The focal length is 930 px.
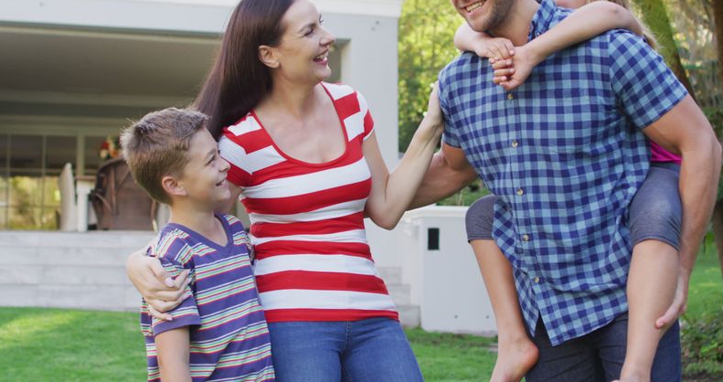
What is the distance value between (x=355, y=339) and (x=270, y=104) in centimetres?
69

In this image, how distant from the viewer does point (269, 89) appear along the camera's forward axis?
2625mm

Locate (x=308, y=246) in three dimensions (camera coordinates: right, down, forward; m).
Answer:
(-0.14, 0.14, 2.45)

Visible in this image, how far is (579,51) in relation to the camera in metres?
2.18

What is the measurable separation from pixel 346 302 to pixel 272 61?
27.0 inches

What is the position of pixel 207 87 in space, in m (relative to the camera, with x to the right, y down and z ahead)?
(-0.43, -0.29, 2.61)

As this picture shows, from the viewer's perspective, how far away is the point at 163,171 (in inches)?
92.0

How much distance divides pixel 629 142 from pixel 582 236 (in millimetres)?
263

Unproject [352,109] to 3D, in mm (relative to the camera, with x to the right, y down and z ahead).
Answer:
(-26, -237, 2699)

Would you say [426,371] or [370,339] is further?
[426,371]

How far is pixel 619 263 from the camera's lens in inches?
85.6

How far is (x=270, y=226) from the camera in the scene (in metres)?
2.50

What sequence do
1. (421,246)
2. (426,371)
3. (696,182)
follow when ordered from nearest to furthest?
(696,182) → (426,371) → (421,246)

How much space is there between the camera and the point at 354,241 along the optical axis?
2508 mm

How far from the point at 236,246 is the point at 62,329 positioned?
19.3 ft

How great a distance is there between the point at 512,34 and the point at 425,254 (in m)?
6.85

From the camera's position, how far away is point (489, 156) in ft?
7.67

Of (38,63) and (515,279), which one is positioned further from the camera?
(38,63)

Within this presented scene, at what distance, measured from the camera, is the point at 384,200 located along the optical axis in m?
2.68

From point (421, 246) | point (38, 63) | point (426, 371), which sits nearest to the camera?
point (426, 371)

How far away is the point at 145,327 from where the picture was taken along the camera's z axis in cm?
230

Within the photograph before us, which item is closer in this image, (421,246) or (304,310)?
(304,310)

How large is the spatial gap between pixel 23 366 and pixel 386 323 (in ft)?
15.5
